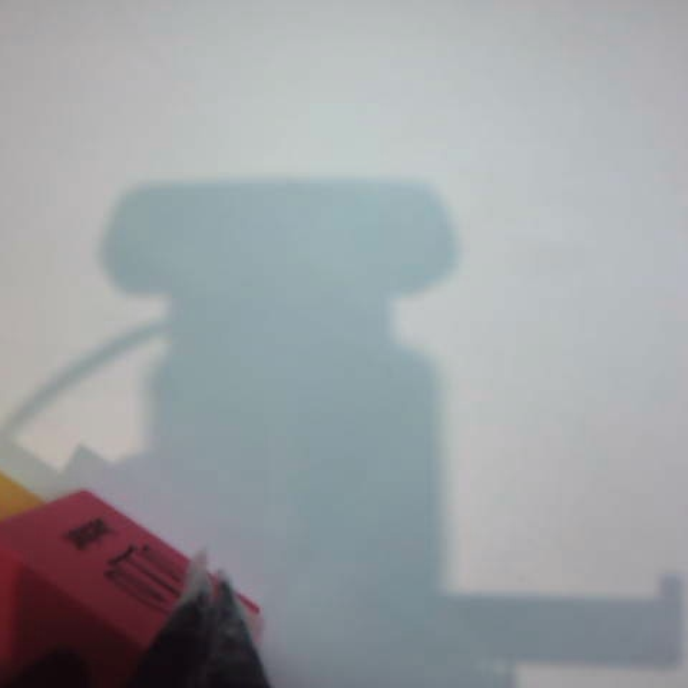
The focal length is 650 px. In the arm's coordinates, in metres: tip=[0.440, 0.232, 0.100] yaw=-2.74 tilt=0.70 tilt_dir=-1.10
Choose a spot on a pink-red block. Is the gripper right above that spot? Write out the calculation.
Pink-red block: at (78, 572)
Spot straight below the gripper: (251, 535)
Offset right in the picture ≈ -0.025 m
Offset up in the picture ≈ -0.001 m
Picture right, in the arm's axes = (cos(yaw), sin(yaw)) = (cos(-2.74), sin(-2.74)) = (-0.920, -0.391)
Picture up, in the arm's axes = (-sin(yaw), cos(yaw)) = (0.391, -0.920)
Move = offset right × picture right + offset up × picture up = -0.025 × (-0.920, -0.391) + (-0.001) × (0.391, -0.920) = (0.023, 0.011) m
Goal = tip + move = (0.440, 0.232) + (0.023, 0.011) = (0.463, 0.243) m
Distance to move = √(0.023² + 0.011²) = 0.025 m
Lined up (within 0.02 m)? 0.025 ≥ 0.02, so no
